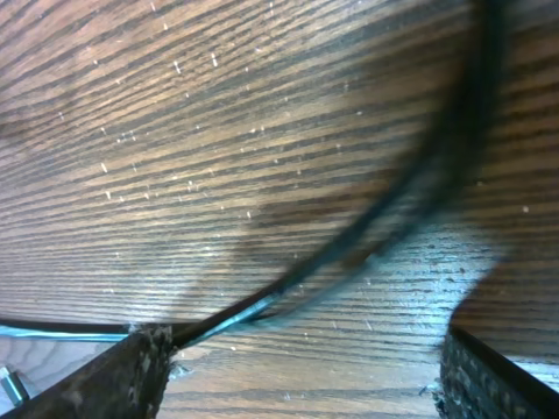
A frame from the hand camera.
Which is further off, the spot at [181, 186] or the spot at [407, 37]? the spot at [181, 186]
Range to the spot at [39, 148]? roughly 6.0 inches
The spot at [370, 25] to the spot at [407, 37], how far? roughly 0.3 inches
